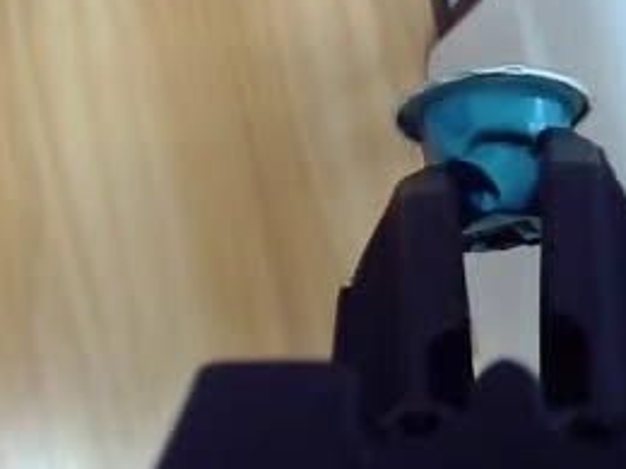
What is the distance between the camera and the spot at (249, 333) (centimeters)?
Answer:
36.9 centimeters.
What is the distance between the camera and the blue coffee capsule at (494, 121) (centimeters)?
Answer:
10.6 centimeters.
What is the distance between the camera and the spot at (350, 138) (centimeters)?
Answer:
38.1 centimeters.
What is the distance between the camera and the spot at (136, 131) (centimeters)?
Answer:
36.6 centimeters.
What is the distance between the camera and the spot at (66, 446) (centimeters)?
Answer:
35.6 centimeters.
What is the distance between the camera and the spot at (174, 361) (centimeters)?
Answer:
36.3 centimeters.
